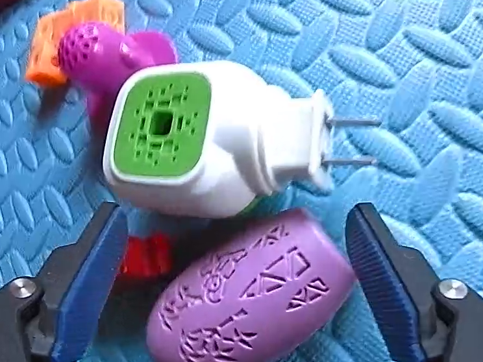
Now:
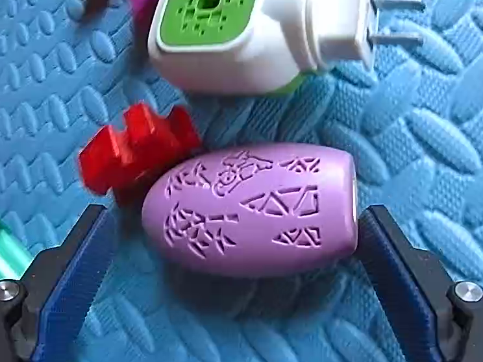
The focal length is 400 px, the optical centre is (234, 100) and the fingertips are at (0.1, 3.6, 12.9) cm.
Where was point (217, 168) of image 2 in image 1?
[199, 281]
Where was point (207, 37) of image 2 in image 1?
[160, 169]
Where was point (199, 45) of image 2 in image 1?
[153, 177]
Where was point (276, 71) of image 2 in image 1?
[233, 199]
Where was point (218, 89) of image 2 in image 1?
[179, 213]
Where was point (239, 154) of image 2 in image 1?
[211, 259]
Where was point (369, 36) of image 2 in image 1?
[323, 160]
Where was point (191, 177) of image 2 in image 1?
[180, 302]
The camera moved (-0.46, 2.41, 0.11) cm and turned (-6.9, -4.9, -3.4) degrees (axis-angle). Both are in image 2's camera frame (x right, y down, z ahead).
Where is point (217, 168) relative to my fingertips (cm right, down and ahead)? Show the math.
In image 1: (199, 281)
Lens distortion: too large to triangulate
Estimated depth: about 12.2 cm
Right of the camera = (x - centre x) * depth / focal length = (217 - 234) * 12.2 / 400 = -0.5 cm
Down from the camera = (y - centre y) * depth / focal length = (168 - 100) * 12.2 / 400 = 2.1 cm
Offset = (right, down, depth) - fingertips = (-0.5, 2.1, 12.2) - (0.1, 3.6, 12.9) = (-0.6, -1.5, -0.7) cm
Would closing now pinch that exact spot? maybe
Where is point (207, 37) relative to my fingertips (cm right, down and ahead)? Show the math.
In image 1: (160, 169)
Lens distortion: small
Without the rotation = (160, 169) rotated by (6.9, 4.9, 3.4) degrees = (193, 116)
Shift in y = 116 - 37 = 79 px
Pixels from centre = 116 - 100 = 16 px
Depth = (focal length * move down - pixels from centre * move ahead) / shift = (400 * 2.41 - 16 * 0.11) / 79 = (964 - 1.76) / 79 = 962.24 / 79 = 12.2 cm
Right of the camera = (x - centre x) * depth / focal length = (207 - 234) * 12.2 / 400 = -0.8 cm
Down from the camera = (y - centre y) * depth / focal length = (37 - 100) * 12.2 / 400 = -1.9 cm
Offset = (right, down, depth) - fingertips = (-0.8, -1.9, 12.2) - (0.1, 3.6, 12.9) = (-0.9, -5.5, -0.7) cm
Would closing now pinch that exact spot? no
